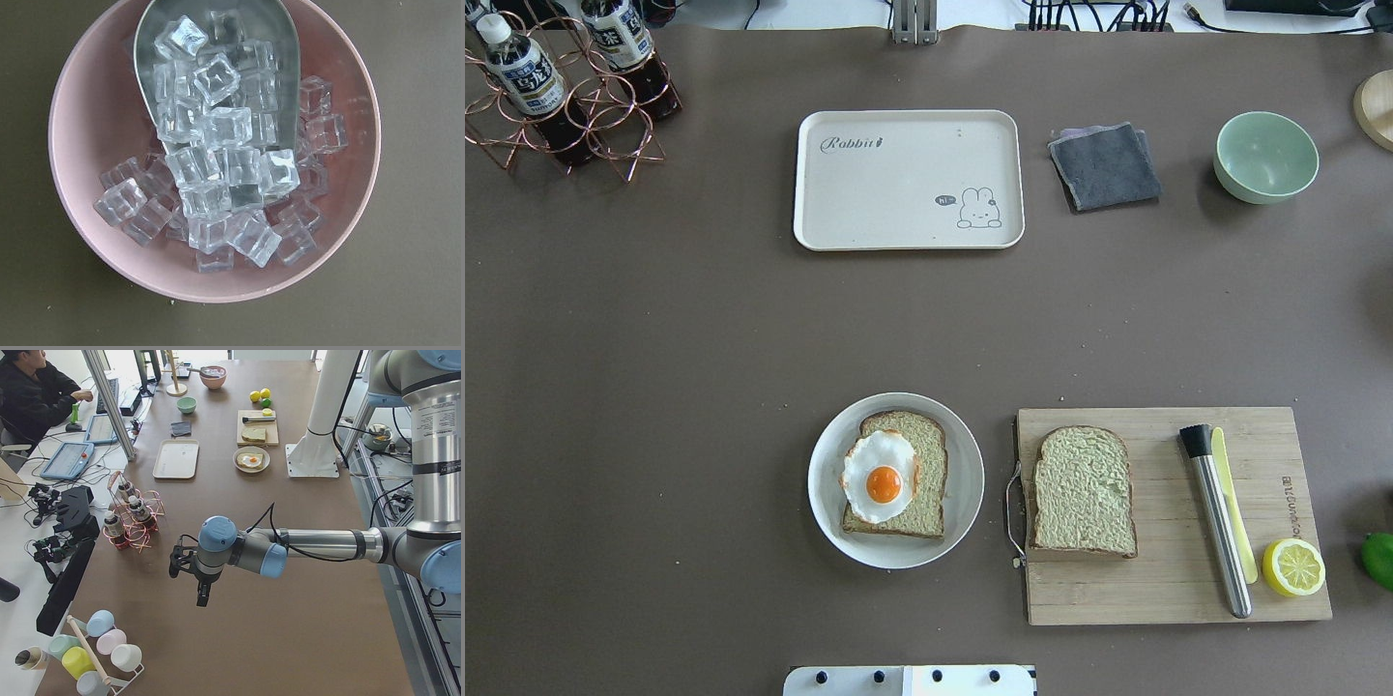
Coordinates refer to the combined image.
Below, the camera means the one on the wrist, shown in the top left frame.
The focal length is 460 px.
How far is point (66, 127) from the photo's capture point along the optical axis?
0.29m

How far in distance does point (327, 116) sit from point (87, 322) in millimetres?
246

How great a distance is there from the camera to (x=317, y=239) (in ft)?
0.94

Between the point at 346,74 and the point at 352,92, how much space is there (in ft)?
0.04

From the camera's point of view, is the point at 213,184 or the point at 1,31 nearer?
the point at 213,184

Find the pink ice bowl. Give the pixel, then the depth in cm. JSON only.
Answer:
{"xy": [102, 128], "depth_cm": 32.4}

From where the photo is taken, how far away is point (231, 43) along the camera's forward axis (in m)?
0.28

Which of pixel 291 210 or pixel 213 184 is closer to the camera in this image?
pixel 213 184

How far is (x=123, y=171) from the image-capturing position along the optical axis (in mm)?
322

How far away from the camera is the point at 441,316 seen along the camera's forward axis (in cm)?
36.0

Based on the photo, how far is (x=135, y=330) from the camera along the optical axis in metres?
0.37

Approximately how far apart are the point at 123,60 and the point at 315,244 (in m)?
0.18

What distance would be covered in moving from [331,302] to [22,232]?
0.25 metres

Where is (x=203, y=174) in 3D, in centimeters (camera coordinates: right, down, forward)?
(-1.7, 0.1, 28.2)

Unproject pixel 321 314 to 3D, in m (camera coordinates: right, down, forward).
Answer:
(0.073, 0.113, 0.363)

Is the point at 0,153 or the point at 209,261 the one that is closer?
the point at 209,261

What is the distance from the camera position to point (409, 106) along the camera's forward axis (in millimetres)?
367

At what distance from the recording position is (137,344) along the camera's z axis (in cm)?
36.6
